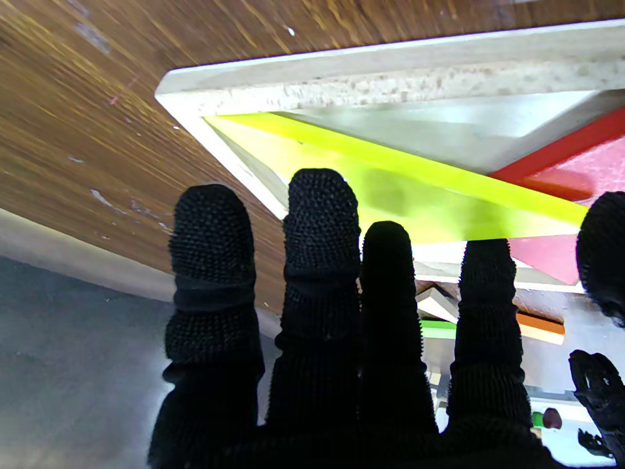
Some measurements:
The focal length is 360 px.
Judging from the image, how far is pixel x=178, y=103 from the red triangle at x=613, y=152?
130 mm
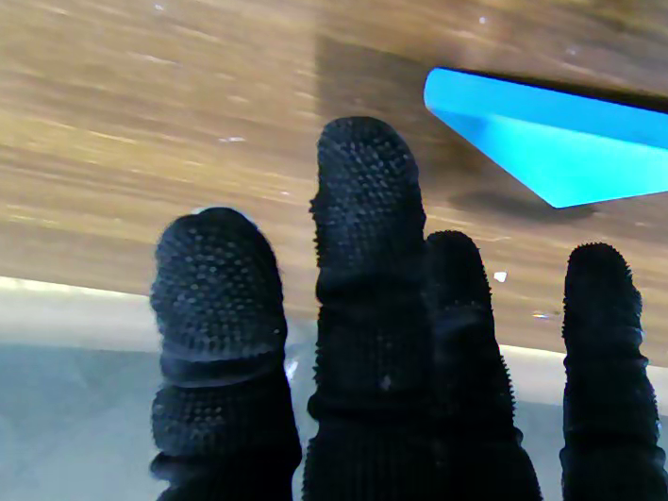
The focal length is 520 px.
Judging from the image, how far is the blue triangle at x=588, y=147 from pixel x=67, y=394?
320 mm
